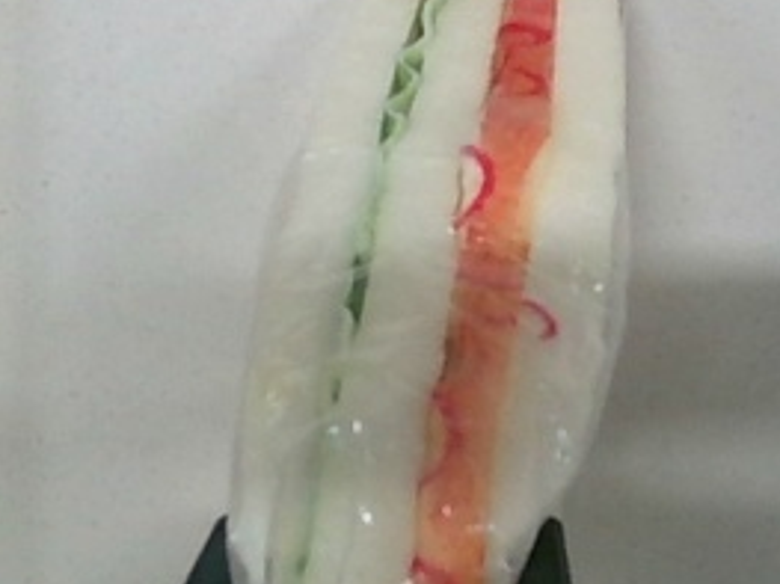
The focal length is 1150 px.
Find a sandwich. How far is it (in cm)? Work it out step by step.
Pixel: (443, 283)
Edges: (245, 396), (589, 446)
Size in pixels = √((589 - 245)² + (446 - 396)²) = 348 px
True size ≈ 4.5 cm
Depth = focal length × true size / size in pixels = 1150 × 4.5 / 348 = 14.9 cm
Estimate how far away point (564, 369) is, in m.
0.15
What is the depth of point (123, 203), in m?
0.23
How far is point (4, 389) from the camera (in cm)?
23.2
